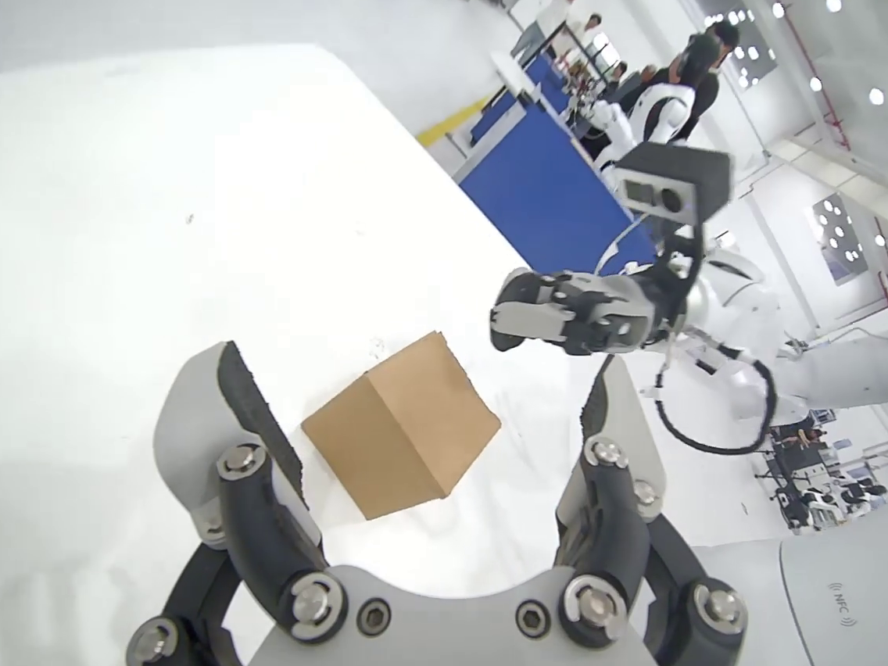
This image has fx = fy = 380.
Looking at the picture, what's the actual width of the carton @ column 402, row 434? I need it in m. 0.107 meters
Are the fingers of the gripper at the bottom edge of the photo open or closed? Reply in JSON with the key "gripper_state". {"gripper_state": "open"}
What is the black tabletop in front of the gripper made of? The tabletop is white, not black; its material isn't clear.
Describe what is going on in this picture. An open gripper is positioned over a white table with a plain brown cardboard box between its fingers. Another robot arm with its own gripper reaches in from the right. Behind it is a large, bright room with people, more robots and ceiling lights.
